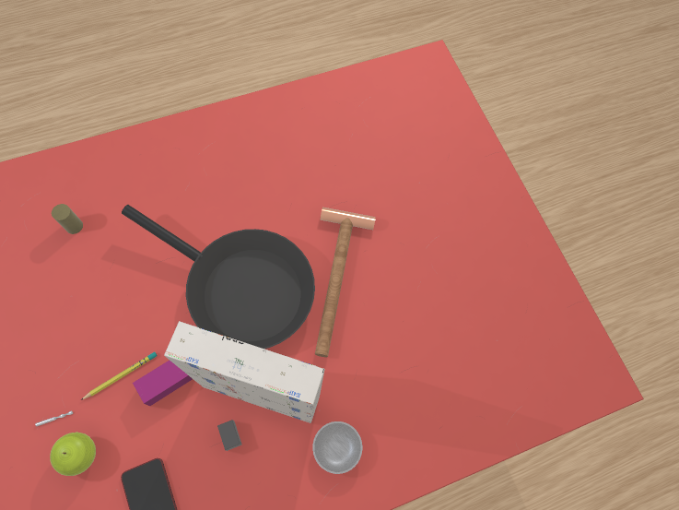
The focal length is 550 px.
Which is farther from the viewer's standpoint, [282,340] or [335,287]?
[335,287]

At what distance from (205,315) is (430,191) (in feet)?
1.74

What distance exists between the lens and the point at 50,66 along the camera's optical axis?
2.13 meters

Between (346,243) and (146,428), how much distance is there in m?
0.50

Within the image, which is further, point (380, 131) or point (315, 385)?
point (380, 131)

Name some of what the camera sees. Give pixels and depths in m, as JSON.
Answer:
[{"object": "box", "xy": [247, 372], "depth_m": 0.713}, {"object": "pencil", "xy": [121, 375], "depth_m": 0.983}, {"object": "bowl", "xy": [337, 447], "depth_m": 0.964}, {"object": "cylinder", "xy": [66, 219], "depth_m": 1.033}]

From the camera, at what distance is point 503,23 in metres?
2.35

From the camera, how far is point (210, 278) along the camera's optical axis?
41.97 inches

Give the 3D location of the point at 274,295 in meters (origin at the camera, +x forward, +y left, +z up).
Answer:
(1.060, 0.127, -0.079)

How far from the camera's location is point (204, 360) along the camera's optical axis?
71.5 cm

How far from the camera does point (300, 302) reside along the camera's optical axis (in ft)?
3.46

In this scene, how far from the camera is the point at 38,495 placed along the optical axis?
91.2 centimetres

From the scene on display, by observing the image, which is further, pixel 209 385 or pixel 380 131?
pixel 380 131

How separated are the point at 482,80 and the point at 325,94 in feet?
3.96

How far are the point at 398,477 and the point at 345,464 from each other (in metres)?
0.10

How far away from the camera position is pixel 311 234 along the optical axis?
1.12m

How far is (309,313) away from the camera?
1009mm

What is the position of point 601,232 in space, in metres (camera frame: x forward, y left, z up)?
(2.005, -0.958, 0.081)
